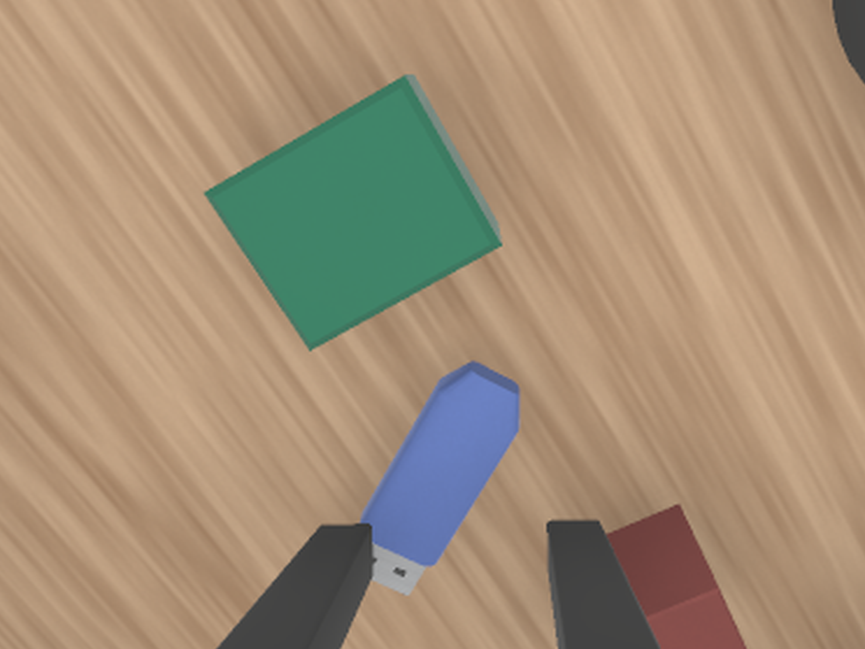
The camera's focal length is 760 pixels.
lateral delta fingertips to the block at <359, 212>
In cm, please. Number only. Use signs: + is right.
-1.3

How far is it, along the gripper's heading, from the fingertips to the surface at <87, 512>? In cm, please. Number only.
0.7

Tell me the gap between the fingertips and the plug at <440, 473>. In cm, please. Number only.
1.5

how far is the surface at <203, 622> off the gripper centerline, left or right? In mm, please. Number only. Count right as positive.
-53

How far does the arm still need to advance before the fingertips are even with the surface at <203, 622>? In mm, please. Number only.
15

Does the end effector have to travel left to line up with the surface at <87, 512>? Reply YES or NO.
YES

